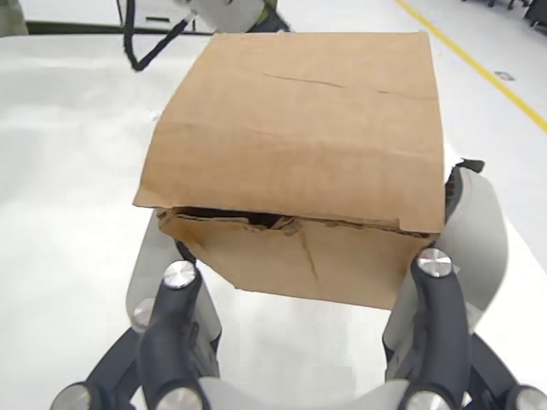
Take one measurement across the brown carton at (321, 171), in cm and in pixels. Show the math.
True span ≈ 7.5 cm
Edges: (143, 171), (443, 171)
Span in the image = 443 − 143 = 300 px
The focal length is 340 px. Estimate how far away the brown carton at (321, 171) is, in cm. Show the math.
Distance = focal length × true span ÷ span in the image = 340 × 7.5 ÷ 300 = 8.5 cm
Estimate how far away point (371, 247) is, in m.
0.09
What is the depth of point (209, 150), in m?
0.09
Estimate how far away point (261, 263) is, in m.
0.10
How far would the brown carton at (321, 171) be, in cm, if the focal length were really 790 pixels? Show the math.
Distance = focal length × true span ÷ span in the image = 790 × 7.5 ÷ 300 = 19.8 cm
